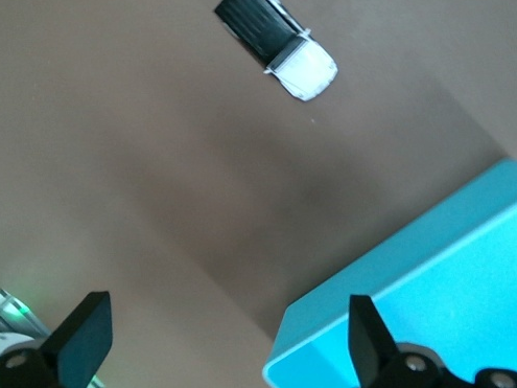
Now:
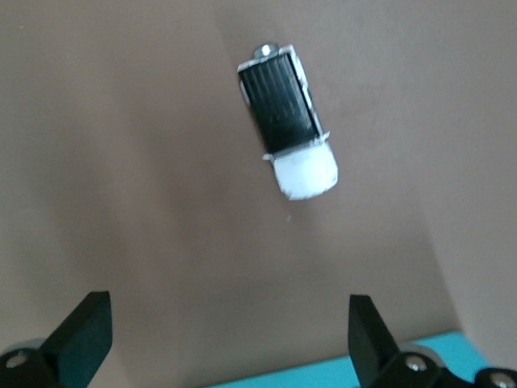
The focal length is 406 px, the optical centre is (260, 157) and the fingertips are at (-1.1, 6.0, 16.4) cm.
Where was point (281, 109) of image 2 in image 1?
[259, 24]
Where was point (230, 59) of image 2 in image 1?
[208, 9]
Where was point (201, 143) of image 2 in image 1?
[215, 87]
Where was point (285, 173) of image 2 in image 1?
[289, 78]
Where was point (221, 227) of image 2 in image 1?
[261, 150]
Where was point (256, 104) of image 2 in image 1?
[238, 30]
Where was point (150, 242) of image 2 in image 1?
[212, 187]
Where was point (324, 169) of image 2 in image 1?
[320, 62]
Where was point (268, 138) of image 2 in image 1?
[260, 53]
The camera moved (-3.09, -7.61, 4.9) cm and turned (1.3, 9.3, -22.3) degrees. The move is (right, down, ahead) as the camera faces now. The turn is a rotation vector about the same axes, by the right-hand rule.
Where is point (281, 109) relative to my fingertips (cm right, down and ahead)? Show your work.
Match in image 1: (259, 24)
Lens distortion: small
Corrected for the turn = (259, 24) rotated by (-1.3, -9.3, 22.3) degrees = (243, 30)
Disparity in y = 30 - 109 = -79 px
Pixels from centre = 30 - 157 = -127 px
Depth = (focal length × move down - pixels from centre × move ahead) / disparity = (406 × (-7.61) - (-127) × 4.9) / (-79) = (-3089.66 - (-622.3)) / (-79) = -2467.36 / (-79) = 31.2 cm
Right of the camera = (x - centre x) × depth / focal length = (281 - 260) × 31.2 / 406 = 1.6 cm
Down from the camera = (y - centre y) × depth / focal length = (109 - 157) × 31.2 / 406 = -3.7 cm
Offset = (right, down, depth) - fingertips = (1.6, -3.7, 31.2) - (-1.1, 6.0, 16.4) = (2.7, -9.7, 14.8) cm
Would closing now pinch that exact spot? no
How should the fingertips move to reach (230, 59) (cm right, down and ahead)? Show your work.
Match in image 1: (208, 9)
Lens distortion: small
Corrected for the turn = (208, 9) rotated by (-1.3, -9.3, 22.3) degrees = (202, -6)
Disparity in y = -6 - 59 = -65 px
Pixels from centre = -6 - 157 = -163 px
Depth = (focal length × move down - pixels from centre × move ahead) / disparity = (406 × (-7.61) - (-163) × 4.9) / (-65) = (-3089.66 - (-798.7)) / (-65) = -2290.96 / (-65) = 35.2 cm
Right of the camera = (x - centre x) × depth / focal length = (230 - 260) × 35.2 / 406 = -2.6 cm
Down from the camera = (y - centre y) × depth / focal length = (59 - 157) × 35.2 / 406 = -8.5 cm
Offset = (right, down, depth) - fingertips = (-2.6, -8.5, 35.2) - (-1.1, 6.0, 16.4) = (-1.5, -14.5, 18.8) cm
Would closing now pinch that exact spot? no
